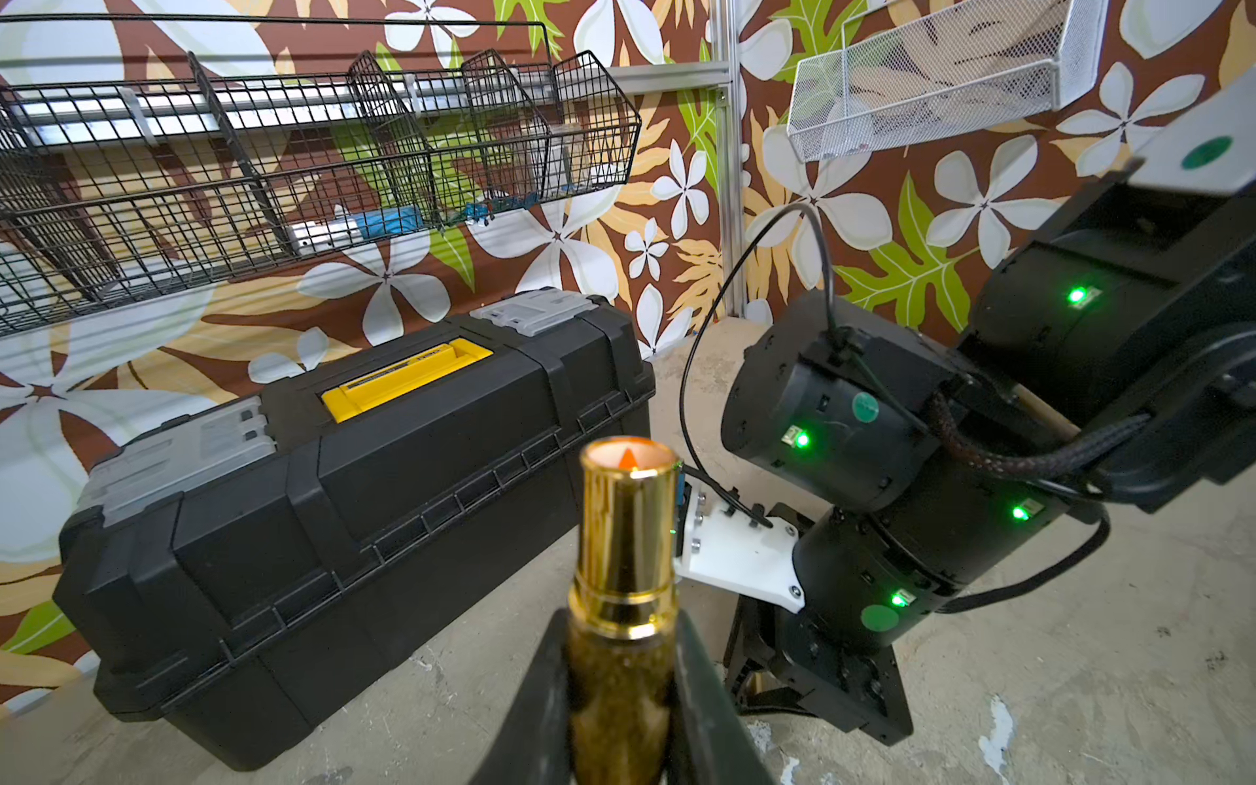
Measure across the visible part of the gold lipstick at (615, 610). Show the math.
True size ≈ 1.8 cm
Opposite edges: (570, 609), (677, 612)
Size in the image = √((677 − 570)² + (612 − 609)²) = 107 px
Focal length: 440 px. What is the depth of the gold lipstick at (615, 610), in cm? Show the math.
Depth = focal length × true size / size in the image = 440 × 1.8 / 107 = 7.4 cm
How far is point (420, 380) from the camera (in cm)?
33.9
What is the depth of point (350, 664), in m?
0.312
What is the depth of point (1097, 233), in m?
0.156
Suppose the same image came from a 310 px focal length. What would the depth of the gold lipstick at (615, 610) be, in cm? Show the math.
Depth = focal length × true size / size in the image = 310 × 1.8 / 107 = 5.2 cm
